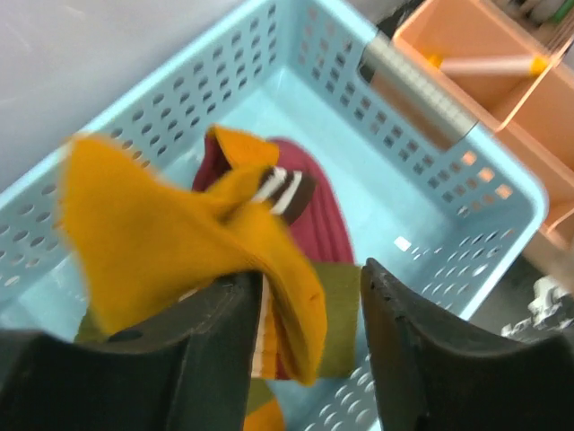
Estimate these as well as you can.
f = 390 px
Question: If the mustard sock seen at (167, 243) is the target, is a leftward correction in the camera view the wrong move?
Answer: no

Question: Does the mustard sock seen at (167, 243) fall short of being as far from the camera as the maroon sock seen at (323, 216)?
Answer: yes

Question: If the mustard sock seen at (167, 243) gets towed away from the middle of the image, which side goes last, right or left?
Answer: right

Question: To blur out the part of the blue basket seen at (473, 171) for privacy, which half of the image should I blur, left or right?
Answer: right

